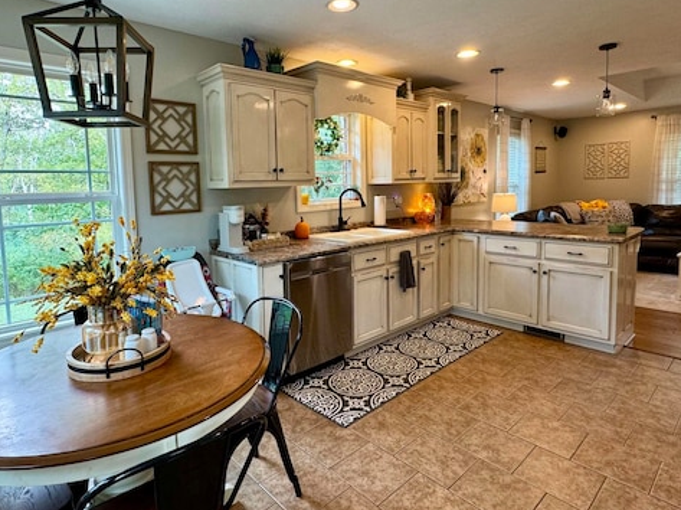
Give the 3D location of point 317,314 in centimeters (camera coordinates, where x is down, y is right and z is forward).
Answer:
(42, -18, 309)

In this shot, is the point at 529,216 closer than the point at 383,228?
No

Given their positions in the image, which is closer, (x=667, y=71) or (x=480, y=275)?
(x=480, y=275)

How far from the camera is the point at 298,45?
3.24 m

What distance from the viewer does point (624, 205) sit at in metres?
6.90

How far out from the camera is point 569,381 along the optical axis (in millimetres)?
3138

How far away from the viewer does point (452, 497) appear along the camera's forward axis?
2049 millimetres

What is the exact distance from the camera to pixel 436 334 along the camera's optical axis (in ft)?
13.0

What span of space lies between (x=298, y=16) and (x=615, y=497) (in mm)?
3081

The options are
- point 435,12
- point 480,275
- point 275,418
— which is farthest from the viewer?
point 480,275

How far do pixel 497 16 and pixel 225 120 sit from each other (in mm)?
1948

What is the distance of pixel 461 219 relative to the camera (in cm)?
559

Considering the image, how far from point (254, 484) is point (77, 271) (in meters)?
1.34

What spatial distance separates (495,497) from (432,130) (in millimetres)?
3473

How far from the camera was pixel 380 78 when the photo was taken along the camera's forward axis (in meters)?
3.71

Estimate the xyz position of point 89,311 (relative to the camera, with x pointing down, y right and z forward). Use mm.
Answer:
(200, -898, 1485)

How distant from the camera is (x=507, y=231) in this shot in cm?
394

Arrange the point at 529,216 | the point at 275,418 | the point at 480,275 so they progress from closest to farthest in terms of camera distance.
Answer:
the point at 275,418
the point at 480,275
the point at 529,216

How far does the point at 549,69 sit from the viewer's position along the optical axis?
423cm

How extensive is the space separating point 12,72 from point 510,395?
363cm

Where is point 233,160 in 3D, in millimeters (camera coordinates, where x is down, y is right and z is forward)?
(-660, -745, 2863)

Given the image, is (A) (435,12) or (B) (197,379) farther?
(A) (435,12)

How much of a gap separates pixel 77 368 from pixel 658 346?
4177 mm
